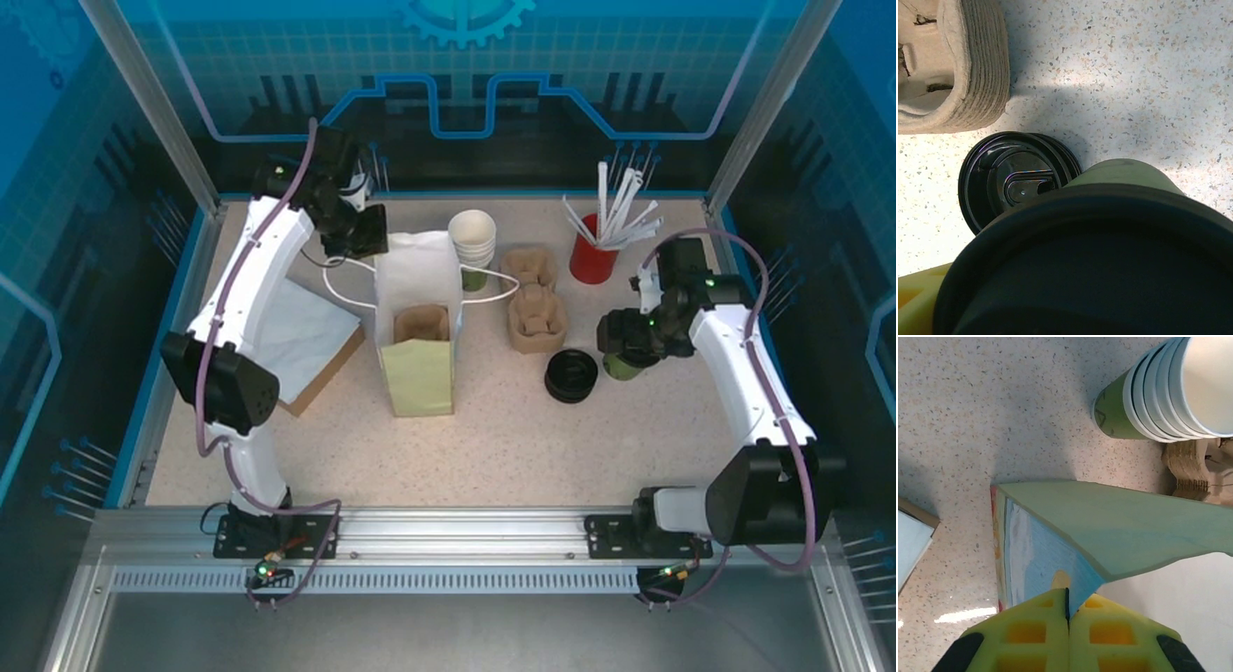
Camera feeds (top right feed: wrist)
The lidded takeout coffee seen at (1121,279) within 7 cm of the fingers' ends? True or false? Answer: True.
